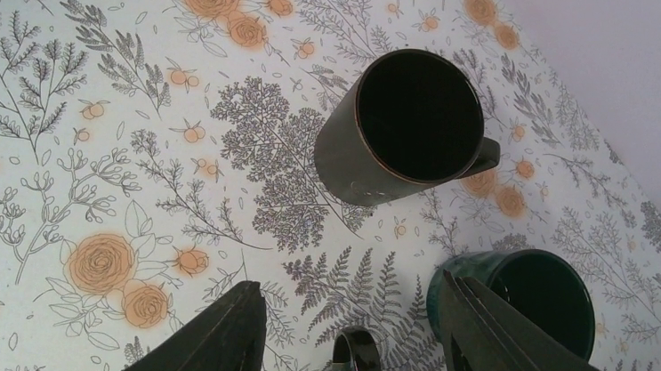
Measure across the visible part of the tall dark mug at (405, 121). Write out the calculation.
Real span ≈ 12.4 cm
Edge pixels: (314, 151), (478, 98)
Apparent span = √((478 - 314)² + (151 - 98)²) = 172 px
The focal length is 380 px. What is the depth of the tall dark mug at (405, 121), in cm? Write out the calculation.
Distance from the camera = focal length × real span / apparent span = 380 × 12.4 / 172 = 27.4 cm
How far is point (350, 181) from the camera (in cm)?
25.9
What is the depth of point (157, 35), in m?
0.294
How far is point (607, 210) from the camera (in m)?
0.391
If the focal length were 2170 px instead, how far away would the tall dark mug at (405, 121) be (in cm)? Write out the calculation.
Distance from the camera = focal length × real span / apparent span = 2170 × 12.4 / 172 = 156.4 cm
